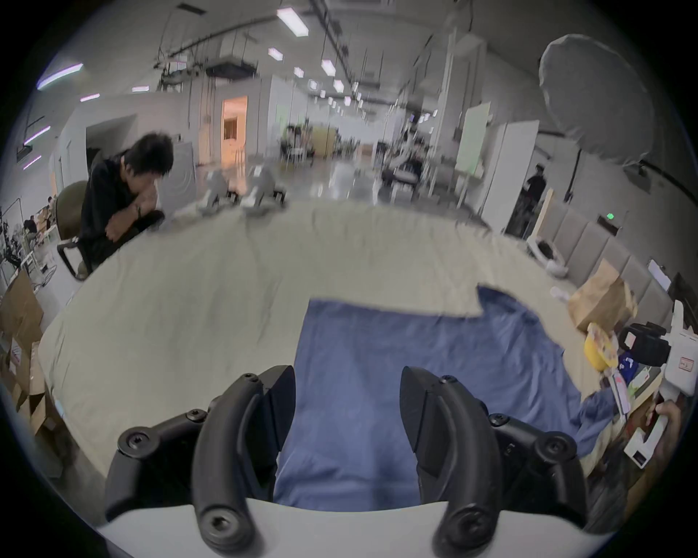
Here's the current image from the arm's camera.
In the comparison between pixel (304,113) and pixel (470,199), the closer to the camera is pixel (470,199).
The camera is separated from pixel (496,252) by 75 centimetres.
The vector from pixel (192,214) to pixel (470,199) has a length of 433 centimetres.
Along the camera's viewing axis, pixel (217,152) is 494 centimetres out.
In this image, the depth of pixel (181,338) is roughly 28 centimetres.
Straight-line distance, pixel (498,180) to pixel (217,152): 749 centimetres.
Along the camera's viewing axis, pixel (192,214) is 71 centimetres out.
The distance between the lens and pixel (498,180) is 240 centimetres.
